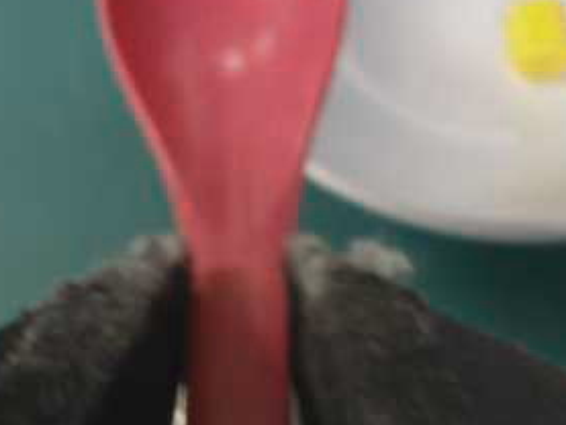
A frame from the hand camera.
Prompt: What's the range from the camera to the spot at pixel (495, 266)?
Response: Somewhere near 304 millimeters.

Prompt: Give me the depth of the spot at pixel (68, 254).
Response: That's 318 millimeters.

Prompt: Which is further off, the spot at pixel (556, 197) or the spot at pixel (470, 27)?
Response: The more distant is the spot at pixel (470, 27).

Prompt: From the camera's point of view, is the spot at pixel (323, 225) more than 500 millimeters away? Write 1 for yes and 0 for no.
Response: 0

